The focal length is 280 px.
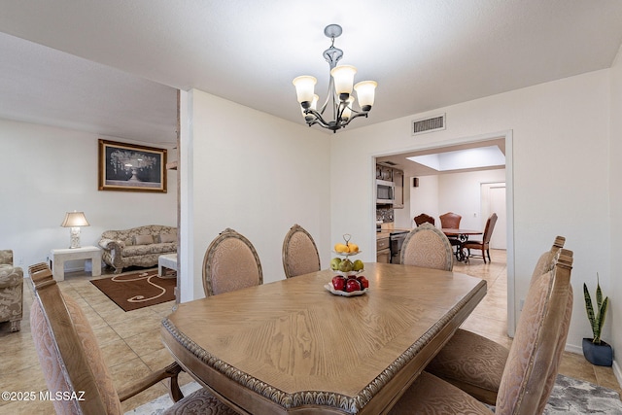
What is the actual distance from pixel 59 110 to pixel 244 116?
10.3 feet

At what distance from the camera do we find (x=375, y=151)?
3811 mm

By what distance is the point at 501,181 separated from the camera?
8047mm

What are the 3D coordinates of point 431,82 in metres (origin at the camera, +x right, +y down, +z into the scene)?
(1.11, -1.15, 2.58)

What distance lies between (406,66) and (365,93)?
689 millimetres

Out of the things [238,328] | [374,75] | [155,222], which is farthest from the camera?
[155,222]

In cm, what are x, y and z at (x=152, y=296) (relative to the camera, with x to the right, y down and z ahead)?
(-221, 124, 391)

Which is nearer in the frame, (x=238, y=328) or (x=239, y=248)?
(x=238, y=328)

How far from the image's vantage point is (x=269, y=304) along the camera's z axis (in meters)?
1.46

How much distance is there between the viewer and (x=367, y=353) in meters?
0.95

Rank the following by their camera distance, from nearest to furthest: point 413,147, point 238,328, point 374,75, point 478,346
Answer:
point 238,328
point 478,346
point 374,75
point 413,147

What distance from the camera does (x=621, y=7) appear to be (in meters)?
1.62

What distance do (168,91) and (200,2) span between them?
2293 mm

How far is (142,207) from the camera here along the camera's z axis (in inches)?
244

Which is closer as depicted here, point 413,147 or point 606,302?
point 606,302

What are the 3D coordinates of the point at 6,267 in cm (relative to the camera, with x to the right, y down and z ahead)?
(-311, 62, 288)

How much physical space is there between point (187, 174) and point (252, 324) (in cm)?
207

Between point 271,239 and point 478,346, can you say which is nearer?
point 478,346

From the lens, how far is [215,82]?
2596 mm

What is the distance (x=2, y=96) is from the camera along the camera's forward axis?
3645mm

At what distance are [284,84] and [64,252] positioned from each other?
4875 mm

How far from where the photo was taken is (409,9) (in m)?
1.64

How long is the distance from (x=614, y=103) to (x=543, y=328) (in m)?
2.66
